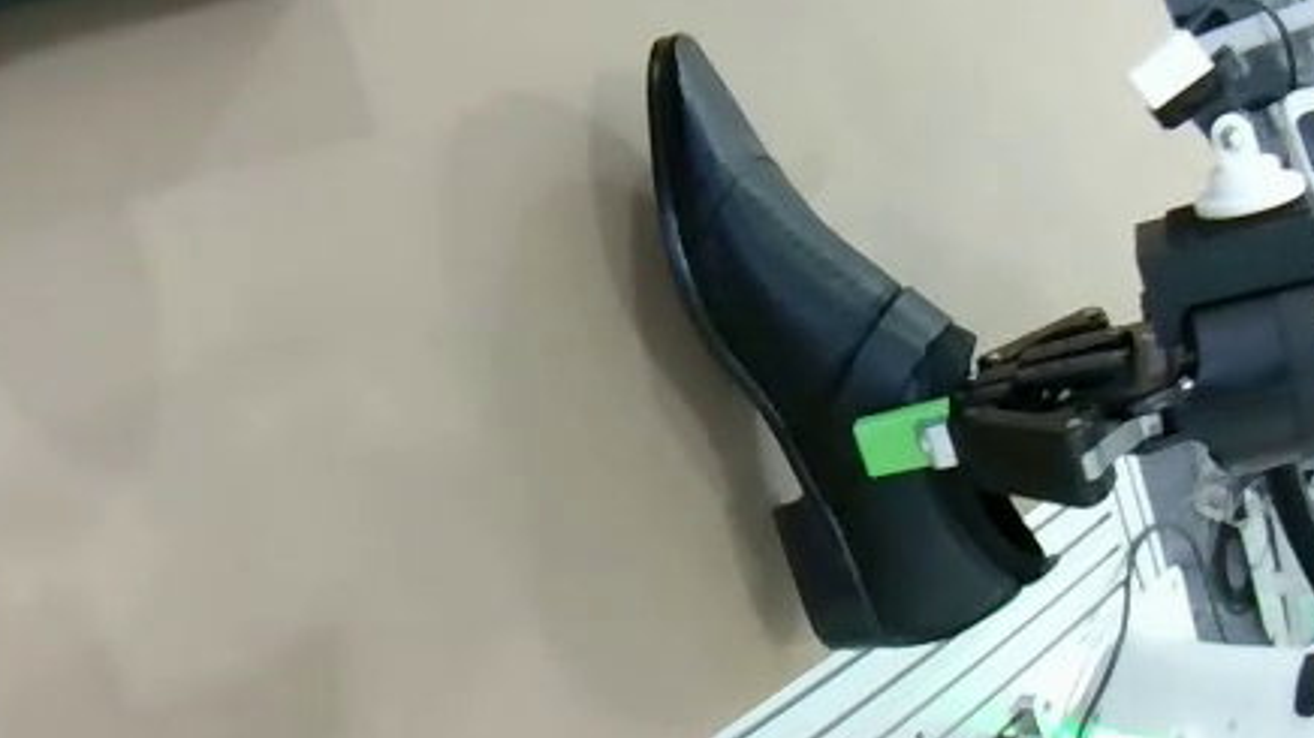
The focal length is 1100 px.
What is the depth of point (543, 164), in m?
0.451
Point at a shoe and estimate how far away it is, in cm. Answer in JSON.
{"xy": [905, 558], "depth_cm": 42.8}
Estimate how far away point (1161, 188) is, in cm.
70.4
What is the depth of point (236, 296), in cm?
38.4
